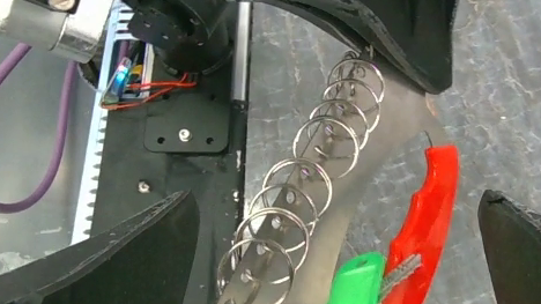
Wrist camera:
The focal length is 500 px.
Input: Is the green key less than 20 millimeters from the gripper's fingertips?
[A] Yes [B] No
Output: [B]
